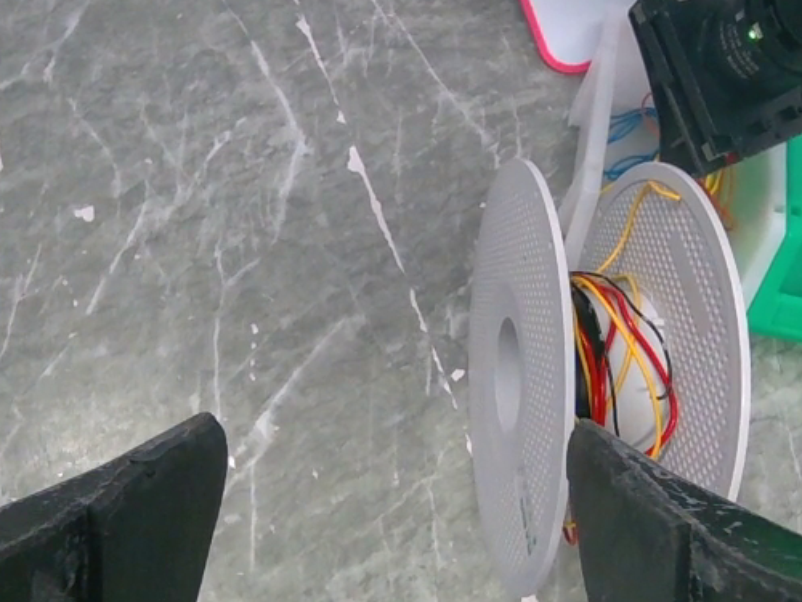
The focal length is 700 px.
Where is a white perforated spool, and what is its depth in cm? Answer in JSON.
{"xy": [522, 384], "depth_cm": 29.0}
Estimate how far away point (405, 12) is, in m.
0.520
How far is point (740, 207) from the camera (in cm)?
43.5
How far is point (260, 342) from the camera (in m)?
0.428
